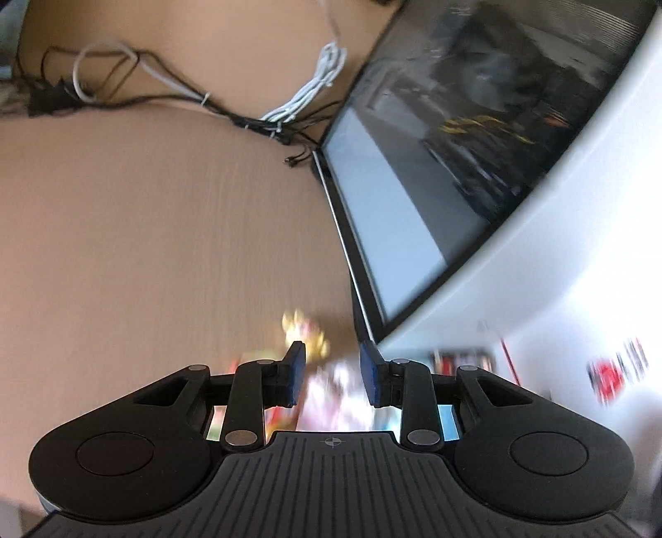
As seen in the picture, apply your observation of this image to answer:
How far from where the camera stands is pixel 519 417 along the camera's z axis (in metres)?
0.06

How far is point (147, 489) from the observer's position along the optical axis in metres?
0.04

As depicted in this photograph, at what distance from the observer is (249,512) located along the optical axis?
0.129 ft

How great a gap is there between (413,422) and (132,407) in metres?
0.07

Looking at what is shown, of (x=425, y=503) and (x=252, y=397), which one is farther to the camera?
(x=252, y=397)

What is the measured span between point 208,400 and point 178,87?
0.49m

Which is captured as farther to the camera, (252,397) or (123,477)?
(252,397)

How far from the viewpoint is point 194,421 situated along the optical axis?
68 mm

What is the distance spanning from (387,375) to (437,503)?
6.1cm

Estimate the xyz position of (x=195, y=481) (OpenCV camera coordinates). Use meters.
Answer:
(-0.026, 0.039, 0.045)

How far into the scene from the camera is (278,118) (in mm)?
426

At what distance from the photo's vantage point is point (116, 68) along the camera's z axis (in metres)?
0.30

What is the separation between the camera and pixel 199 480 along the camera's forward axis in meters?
0.04

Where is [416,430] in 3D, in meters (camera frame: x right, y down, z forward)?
(0.019, 0.035, 0.063)

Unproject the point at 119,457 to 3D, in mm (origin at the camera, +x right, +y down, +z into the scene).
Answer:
(-46, 38, 44)

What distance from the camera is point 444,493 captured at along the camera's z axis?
43 mm

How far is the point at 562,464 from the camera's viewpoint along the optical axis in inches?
1.65

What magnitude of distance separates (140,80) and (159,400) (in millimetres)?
499

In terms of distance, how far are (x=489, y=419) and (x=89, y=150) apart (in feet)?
1.37

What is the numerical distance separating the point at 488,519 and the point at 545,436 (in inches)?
1.13
